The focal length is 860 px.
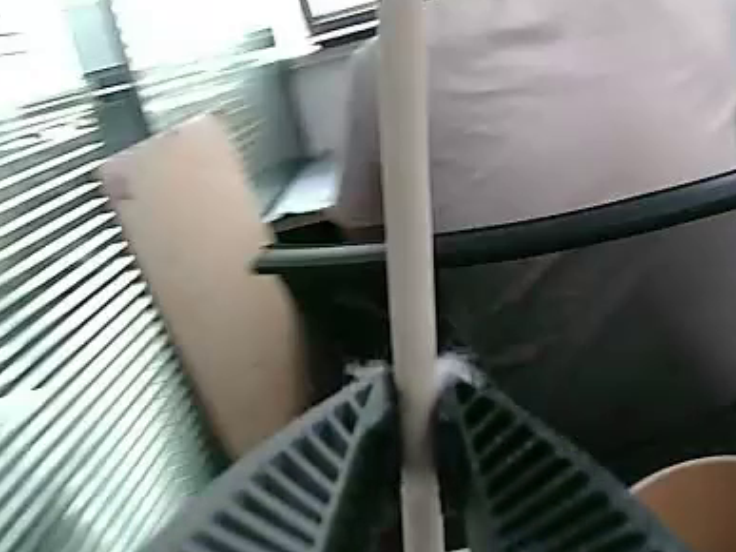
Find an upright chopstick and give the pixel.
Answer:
[402, 52]

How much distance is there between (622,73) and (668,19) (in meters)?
0.07

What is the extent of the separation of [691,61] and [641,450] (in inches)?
14.75

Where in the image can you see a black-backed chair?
[609, 221]

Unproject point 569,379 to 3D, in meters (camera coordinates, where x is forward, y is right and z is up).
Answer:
(0.811, 0.192, -0.099)

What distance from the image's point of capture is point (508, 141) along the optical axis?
76.8 cm

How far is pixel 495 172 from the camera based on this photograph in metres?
0.78

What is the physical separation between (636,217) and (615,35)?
201mm

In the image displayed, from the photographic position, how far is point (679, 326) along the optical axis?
2.522 ft

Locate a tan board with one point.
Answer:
(200, 269)

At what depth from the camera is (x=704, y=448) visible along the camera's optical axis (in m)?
0.79

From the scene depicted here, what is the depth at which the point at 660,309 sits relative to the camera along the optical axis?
762 mm

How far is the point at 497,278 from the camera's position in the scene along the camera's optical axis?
0.77 meters

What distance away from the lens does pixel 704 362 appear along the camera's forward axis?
30.83 inches

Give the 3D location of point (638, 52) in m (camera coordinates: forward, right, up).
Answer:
(0.760, 0.247, 0.205)

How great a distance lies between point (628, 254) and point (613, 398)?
0.15m

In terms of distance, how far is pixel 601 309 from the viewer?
2.517 feet
